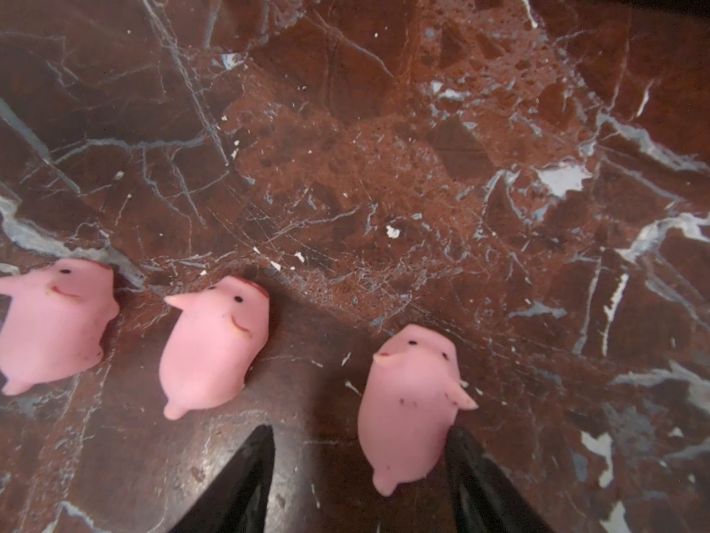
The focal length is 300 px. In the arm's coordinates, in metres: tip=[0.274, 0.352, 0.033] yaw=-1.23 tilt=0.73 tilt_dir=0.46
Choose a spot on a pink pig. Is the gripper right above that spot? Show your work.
Pink pig: pixel (63, 308)
Spot straight below the gripper: (361, 434)
Error right in the picture ≈ -0.109 m
Error up in the picture ≈ 0.039 m
Picture right, in the arm's axes = (cos(yaw), sin(yaw)) = (cos(-1.23), sin(-1.23)) = (0.334, -0.942)
Picture up, in the arm's axes = (-sin(yaw), cos(yaw)) = (0.942, 0.334)
Move = error right * picture right + error up * picture up = -0.109 * (0.334, -0.942) + 0.039 * (0.942, 0.334) = (0.000, 0.116) m
New position = tip + move = (0.274, 0.352) + (0.000, 0.116) = (0.274, 0.468) m
Distance to move = sqrt(0.000^2 + 0.116^2) = 0.116 m
Lined up (within 0.02 m)? 0.116 >= 0.02, so no
